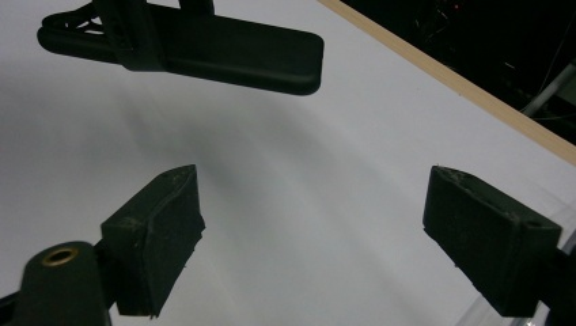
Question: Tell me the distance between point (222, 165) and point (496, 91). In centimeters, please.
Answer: 192.5 cm.

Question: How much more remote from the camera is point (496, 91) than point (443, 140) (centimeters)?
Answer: 134.0 cm.

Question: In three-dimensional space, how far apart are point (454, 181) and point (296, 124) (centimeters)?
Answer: 22.4 cm.

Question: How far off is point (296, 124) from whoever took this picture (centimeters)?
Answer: 30.1 cm.

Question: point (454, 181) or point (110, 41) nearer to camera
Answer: Point (454, 181).

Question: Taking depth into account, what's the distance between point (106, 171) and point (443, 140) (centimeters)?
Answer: 32.7 cm.

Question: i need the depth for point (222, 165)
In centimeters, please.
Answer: 25.2 cm.

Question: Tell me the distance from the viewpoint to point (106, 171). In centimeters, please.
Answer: 22.9 cm.

